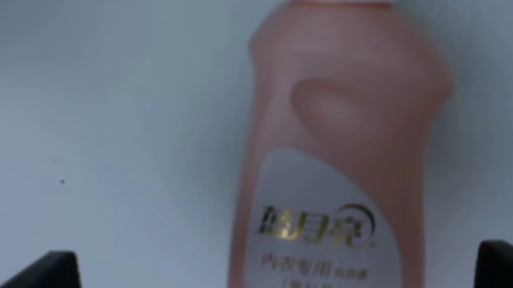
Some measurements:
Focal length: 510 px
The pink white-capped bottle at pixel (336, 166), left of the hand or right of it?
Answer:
Right for the pink white-capped bottle at pixel (336, 166).
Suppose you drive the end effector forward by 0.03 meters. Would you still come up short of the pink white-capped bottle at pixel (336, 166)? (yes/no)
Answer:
No
